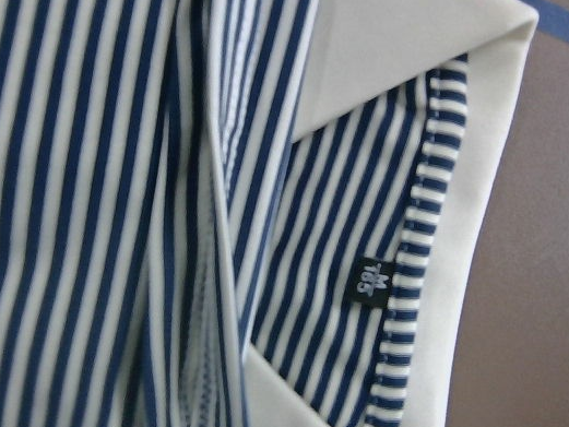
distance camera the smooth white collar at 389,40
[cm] 13.7 centimeters
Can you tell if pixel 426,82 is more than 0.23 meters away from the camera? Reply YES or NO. NO
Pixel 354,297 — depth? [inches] 5.8 inches
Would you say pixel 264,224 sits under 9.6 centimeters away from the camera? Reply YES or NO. NO
